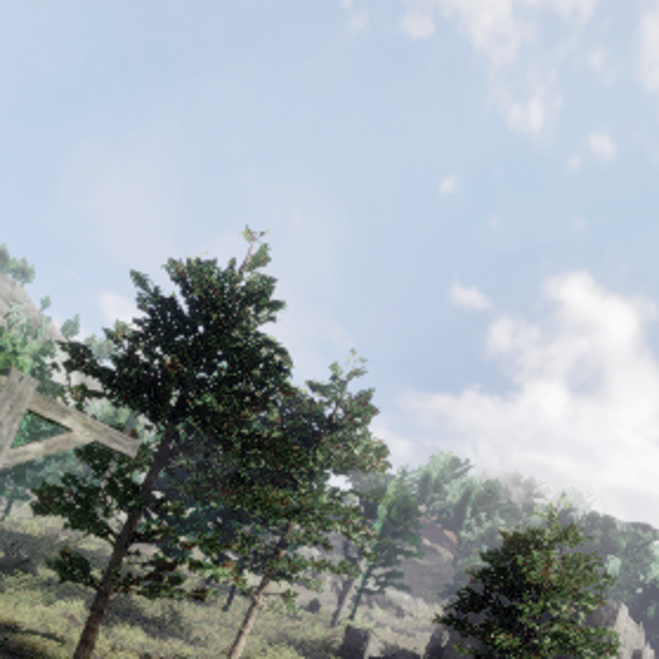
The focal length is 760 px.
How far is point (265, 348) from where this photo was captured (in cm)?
1852

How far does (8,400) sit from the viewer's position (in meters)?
7.00

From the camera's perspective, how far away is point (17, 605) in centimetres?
1913

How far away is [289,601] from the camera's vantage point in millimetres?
25840

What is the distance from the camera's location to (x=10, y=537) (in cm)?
3791

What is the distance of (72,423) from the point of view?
24.3 ft

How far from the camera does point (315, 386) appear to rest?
27575 mm
